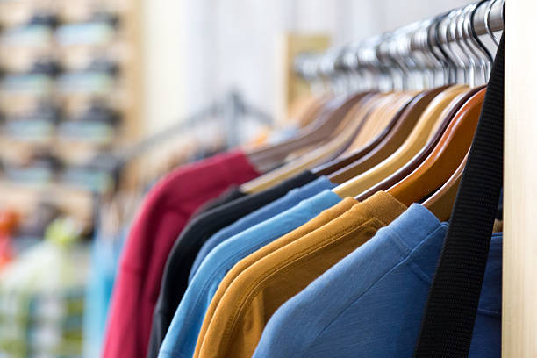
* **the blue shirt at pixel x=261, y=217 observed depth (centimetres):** 114
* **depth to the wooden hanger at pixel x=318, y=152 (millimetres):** 1294
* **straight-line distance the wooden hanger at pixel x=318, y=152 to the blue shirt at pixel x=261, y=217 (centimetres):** 20
